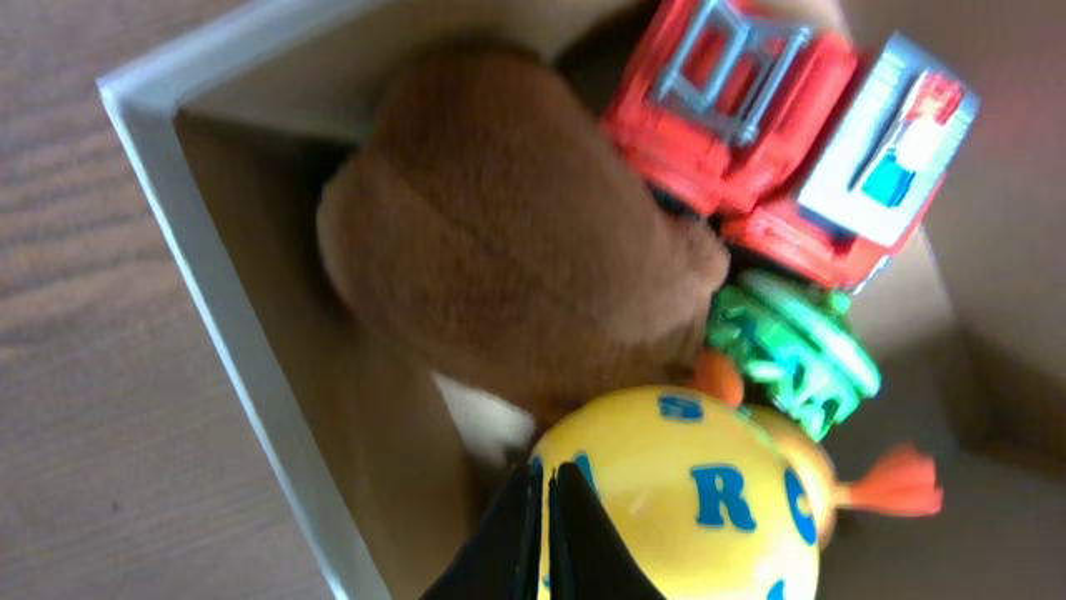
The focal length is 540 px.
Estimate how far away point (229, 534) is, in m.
0.21
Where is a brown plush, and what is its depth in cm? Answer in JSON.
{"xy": [508, 255], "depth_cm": 10.9}
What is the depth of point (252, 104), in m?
0.11
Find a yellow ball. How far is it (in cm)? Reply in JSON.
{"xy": [697, 485], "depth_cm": 10.0}
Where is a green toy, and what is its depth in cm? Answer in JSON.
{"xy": [775, 327], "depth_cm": 14.4}
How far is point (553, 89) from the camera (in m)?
0.12
